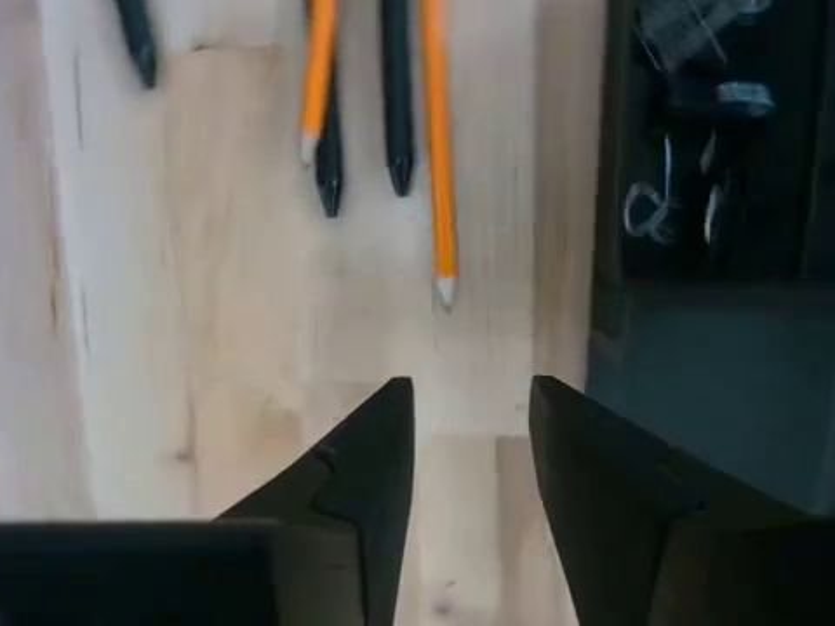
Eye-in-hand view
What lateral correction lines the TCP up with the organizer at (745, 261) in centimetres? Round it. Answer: Right: 10 centimetres
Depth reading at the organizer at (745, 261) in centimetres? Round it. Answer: 19 centimetres
